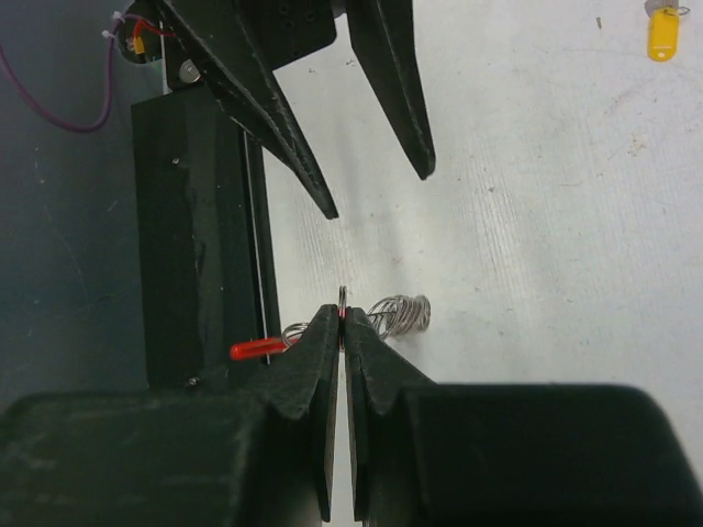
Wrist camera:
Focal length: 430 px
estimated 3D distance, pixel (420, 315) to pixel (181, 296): 25.3 cm
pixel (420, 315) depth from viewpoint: 39.9 cm
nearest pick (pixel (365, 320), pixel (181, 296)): Pixel (365, 320)
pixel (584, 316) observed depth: 36.9 cm
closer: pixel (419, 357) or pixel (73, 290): Pixel (419, 357)
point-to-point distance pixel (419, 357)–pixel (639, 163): 25.9 cm
